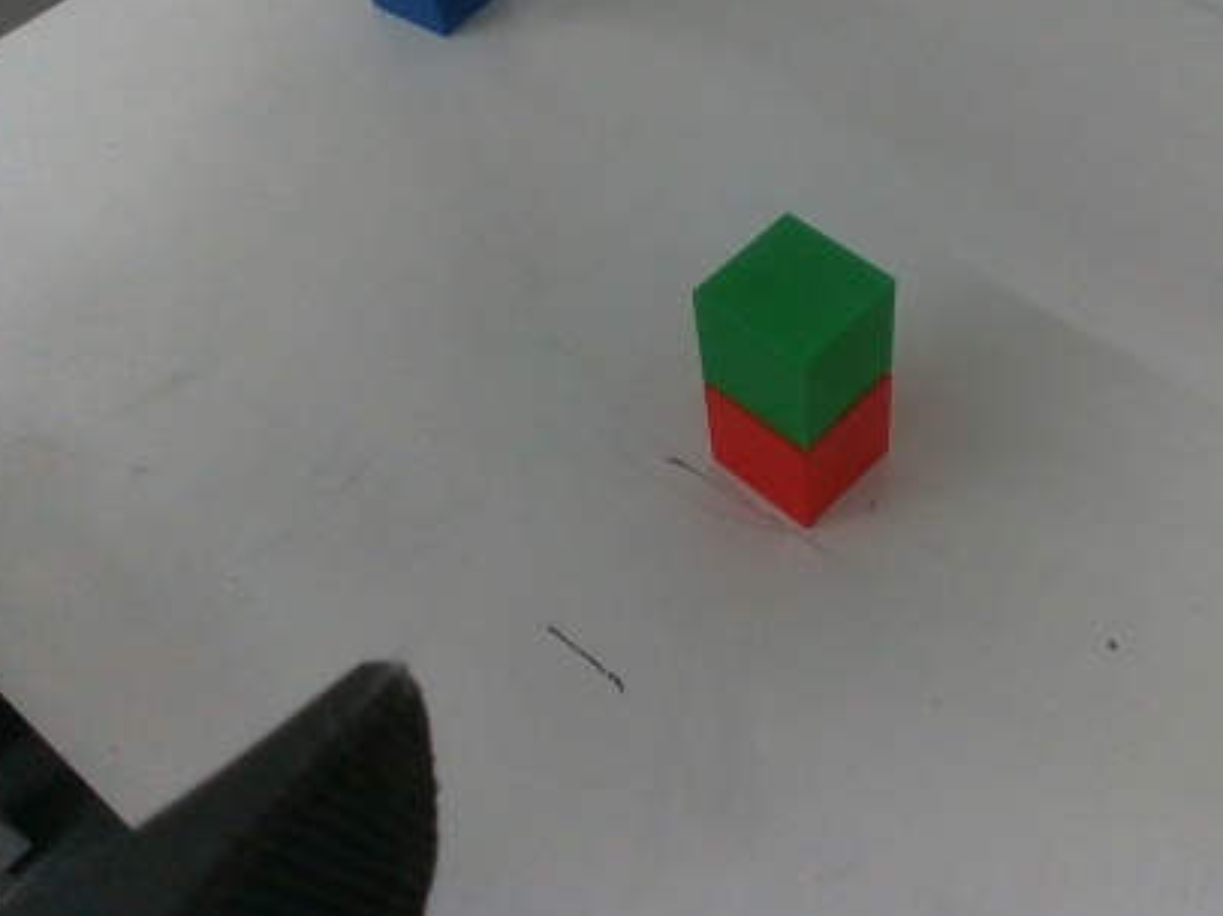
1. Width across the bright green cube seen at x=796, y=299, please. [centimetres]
7.0 cm.
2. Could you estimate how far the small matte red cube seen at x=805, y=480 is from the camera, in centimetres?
49.8 cm.
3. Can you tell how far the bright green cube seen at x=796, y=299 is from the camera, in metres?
0.450 m.
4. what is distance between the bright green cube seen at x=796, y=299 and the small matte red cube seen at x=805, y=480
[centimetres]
7.9 cm.
